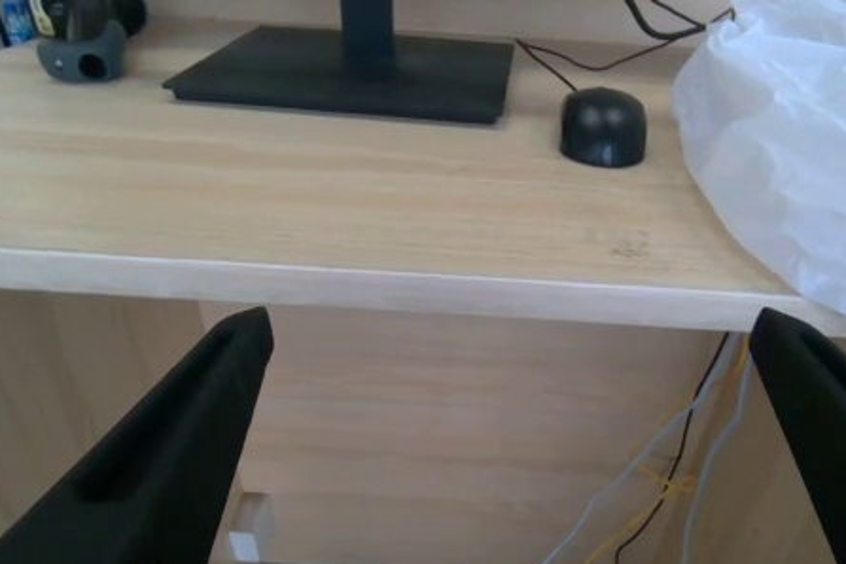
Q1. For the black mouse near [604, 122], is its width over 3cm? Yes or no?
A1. Yes.

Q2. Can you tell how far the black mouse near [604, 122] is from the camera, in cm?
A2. 35.8cm.

